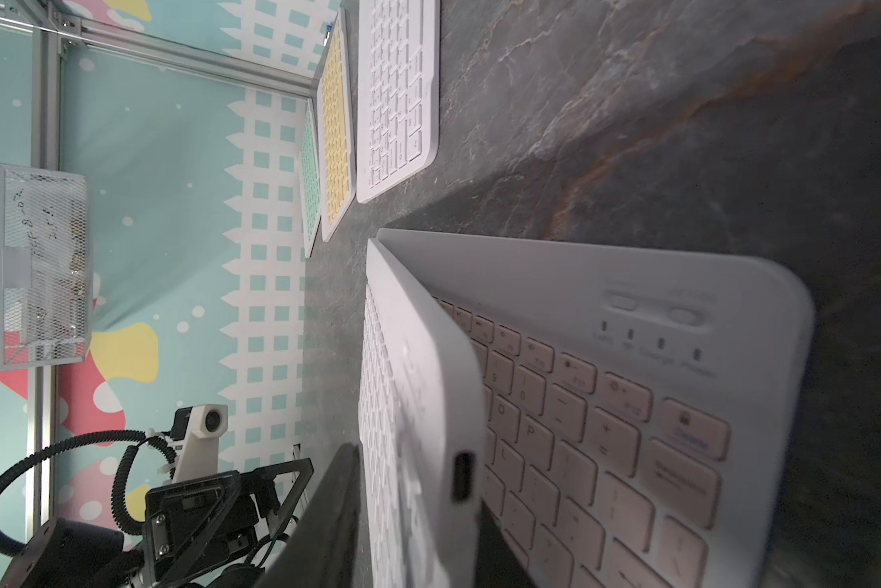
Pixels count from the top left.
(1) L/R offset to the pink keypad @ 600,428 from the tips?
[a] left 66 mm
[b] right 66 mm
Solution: b
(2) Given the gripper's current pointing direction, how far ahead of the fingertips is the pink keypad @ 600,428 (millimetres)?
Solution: 16 mm
